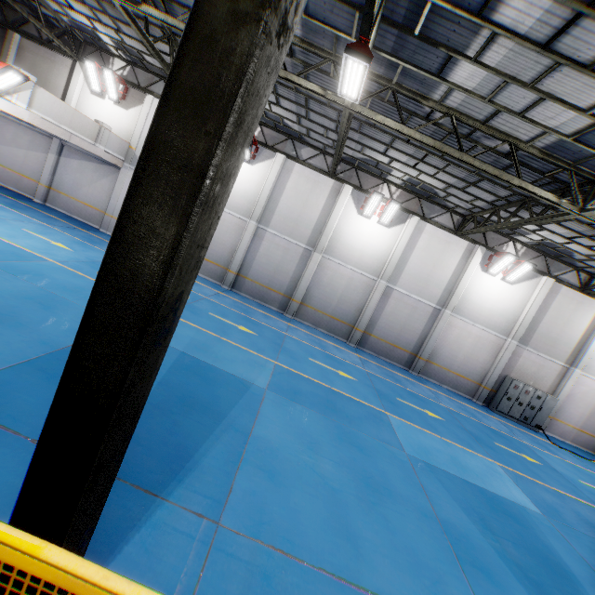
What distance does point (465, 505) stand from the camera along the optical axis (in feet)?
21.9

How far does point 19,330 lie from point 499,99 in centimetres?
1205

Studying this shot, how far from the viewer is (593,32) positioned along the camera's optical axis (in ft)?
17.1

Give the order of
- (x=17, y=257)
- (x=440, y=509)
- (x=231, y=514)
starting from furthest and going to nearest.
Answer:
1. (x=17, y=257)
2. (x=440, y=509)
3. (x=231, y=514)

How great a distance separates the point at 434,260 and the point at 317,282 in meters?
6.62

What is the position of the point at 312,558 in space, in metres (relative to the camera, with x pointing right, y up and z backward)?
(0.20, -3.43, -3.92)

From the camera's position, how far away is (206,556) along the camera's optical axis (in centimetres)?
339

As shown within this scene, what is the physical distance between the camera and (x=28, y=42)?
16375mm

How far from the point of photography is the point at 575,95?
257 inches

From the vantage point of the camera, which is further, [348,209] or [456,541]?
[348,209]

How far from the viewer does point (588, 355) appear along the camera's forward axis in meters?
16.6

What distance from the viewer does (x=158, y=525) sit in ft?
11.4

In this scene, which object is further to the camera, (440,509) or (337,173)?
(337,173)

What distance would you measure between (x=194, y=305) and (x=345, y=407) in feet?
22.6

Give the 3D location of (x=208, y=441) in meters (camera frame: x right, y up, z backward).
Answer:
(-1.52, -2.47, -5.11)

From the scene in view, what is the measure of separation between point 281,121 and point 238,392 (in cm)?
1347

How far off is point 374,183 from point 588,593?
1598 centimetres

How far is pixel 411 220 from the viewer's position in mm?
16156

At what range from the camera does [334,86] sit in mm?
10180

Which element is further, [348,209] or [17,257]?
[348,209]

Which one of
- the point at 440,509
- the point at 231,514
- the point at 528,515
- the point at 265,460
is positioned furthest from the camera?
the point at 528,515

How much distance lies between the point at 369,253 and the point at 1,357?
1520 centimetres

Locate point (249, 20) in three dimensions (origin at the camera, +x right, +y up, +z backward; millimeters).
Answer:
(-250, 1444, -1554)
